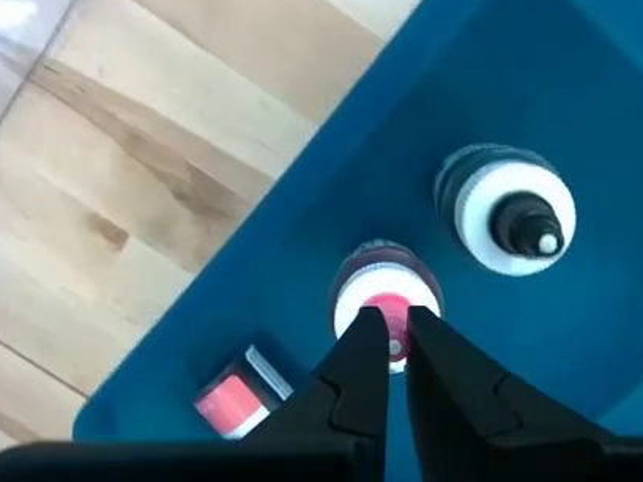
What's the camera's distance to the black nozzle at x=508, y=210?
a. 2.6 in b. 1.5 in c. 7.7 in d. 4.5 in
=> d
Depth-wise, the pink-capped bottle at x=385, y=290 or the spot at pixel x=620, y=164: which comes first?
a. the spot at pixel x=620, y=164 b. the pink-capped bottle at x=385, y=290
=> b
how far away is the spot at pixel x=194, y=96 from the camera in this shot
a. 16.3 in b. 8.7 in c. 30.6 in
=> b
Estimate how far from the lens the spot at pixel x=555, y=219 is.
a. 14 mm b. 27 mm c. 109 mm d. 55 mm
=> c
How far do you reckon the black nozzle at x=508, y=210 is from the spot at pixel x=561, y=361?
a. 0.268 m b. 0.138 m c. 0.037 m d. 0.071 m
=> b
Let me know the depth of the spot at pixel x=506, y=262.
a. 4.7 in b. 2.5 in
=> a
